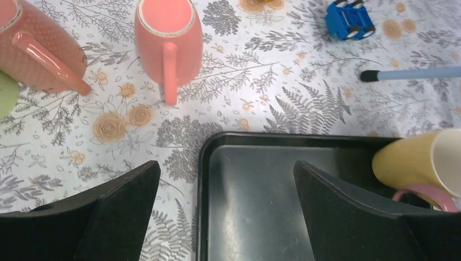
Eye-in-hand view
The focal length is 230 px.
Q: In a vertically flipped version of this photo, is the pink mug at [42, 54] on the left or right?
A: Left.
Q: If this photo were rotated 360 degrees, which side would the pink mug be on, right or left?
A: Left.
